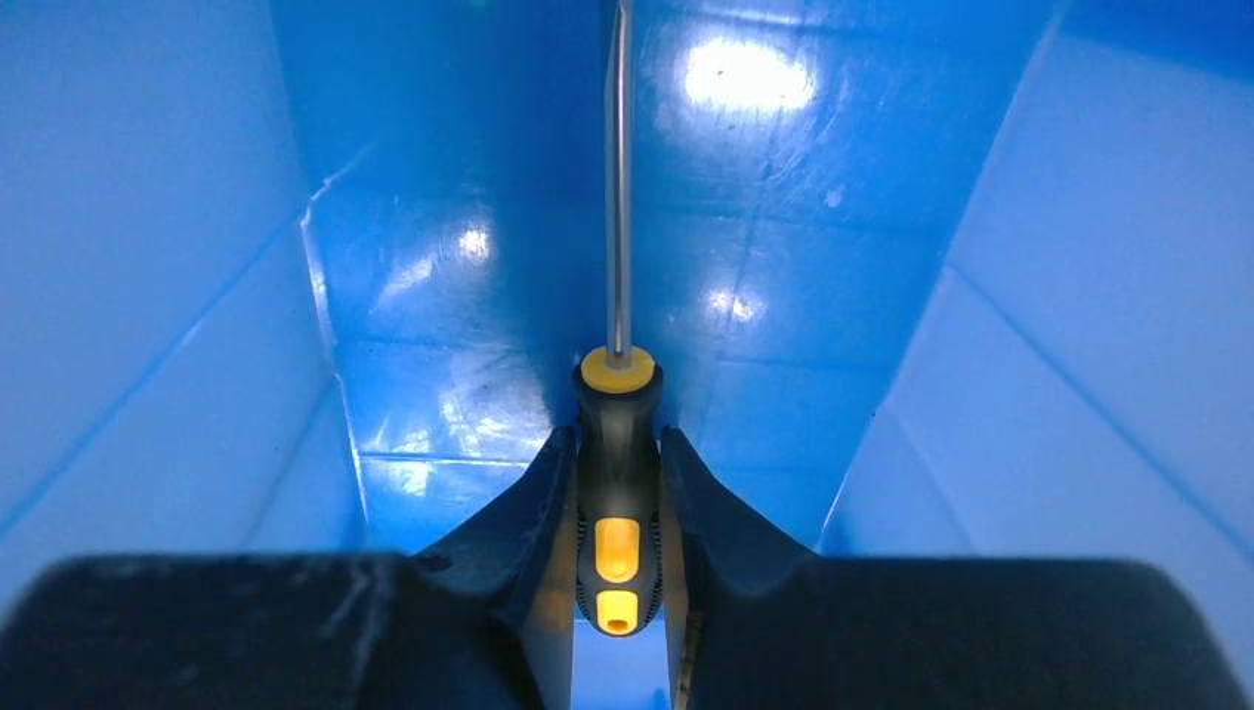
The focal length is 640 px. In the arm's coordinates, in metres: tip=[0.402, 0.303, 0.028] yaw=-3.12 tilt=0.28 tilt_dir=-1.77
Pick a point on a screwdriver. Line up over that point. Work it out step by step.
Screwdriver: at (615, 373)
Going straight down, the gripper lands at: (621, 439)
Offset right in the image ≈ -0.001 m
Offset up in the image ≈ 0.024 m
Image right, in the arm's axes = (cos(yaw), sin(yaw)) = (cos(-3.12), sin(-3.12)) = (-1.000, -0.022)
Image up, in the arm's axes = (-sin(yaw), cos(yaw)) = (0.022, -1.000)
Move = offset right * image right + offset up * image up = -0.001 * (-1.000, -0.022) + 0.024 * (0.022, -1.000) = (0.002, -0.024) m
Target = tip + move = (0.402, 0.303) + (0.002, -0.024) = (0.404, 0.279) m
Length of the move = sqrt(0.002^2 + (-0.024)^2) = 0.024 m
Lined up before the move (within 0.02 m)? 0.024 >= 0.02, so no
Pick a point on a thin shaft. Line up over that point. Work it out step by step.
Thin shaft: at (620, 45)
Going straight down, the gripper lands at: (621, 439)
Offset right in the image ≈ 0.001 m
Offset up in the image ≈ 0.084 m
Image right, in the arm's axes = (cos(yaw), sin(yaw)) = (cos(-3.12), sin(-3.12)) = (-1.000, -0.022)
Image up, in the arm's axes = (-sin(yaw), cos(yaw)) = (0.022, -1.000)
Move = offset right * image right + offset up * image up = 0.001 * (-1.000, -0.022) + 0.084 * (0.022, -1.000) = (0.001, -0.084) m
Target = tip + move = (0.402, 0.303) + (0.001, -0.084) = (0.403, 0.219) m
Length of the move = sqrt(0.001^2 + (-0.084)^2) = 0.084 m
Lined up before the move (within 0.02 m)? 0.084 >= 0.02, so no
